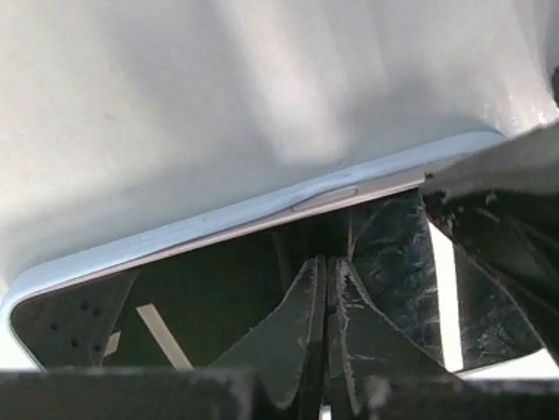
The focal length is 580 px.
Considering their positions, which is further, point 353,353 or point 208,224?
point 208,224

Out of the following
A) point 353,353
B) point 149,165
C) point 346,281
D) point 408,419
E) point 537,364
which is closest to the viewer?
point 408,419

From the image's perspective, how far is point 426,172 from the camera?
13.5 cm

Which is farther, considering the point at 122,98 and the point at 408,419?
the point at 122,98

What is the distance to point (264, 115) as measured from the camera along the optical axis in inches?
5.49

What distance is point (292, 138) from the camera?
142 mm

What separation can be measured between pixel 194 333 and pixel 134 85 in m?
0.07

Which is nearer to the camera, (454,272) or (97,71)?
(97,71)

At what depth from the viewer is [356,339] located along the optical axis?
0.09 m

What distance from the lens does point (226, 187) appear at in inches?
5.89

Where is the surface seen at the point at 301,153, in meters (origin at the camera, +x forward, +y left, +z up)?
(0.144, -0.006, 0.014)

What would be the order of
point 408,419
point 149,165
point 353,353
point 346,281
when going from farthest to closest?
1. point 149,165
2. point 346,281
3. point 353,353
4. point 408,419

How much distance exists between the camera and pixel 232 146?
14.4 cm

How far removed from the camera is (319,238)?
0.15 metres

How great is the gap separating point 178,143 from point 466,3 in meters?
0.07

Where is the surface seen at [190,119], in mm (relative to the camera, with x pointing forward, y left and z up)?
(141, 21, 22)

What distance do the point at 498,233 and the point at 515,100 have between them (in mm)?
51

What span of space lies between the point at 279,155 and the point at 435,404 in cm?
11.4

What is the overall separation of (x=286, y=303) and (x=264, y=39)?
6.0 centimetres

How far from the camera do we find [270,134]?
0.14 metres

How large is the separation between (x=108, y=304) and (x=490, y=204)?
0.10 m

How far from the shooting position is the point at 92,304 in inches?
6.13

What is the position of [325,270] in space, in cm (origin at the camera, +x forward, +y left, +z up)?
(13.3, -1.1, -1.4)
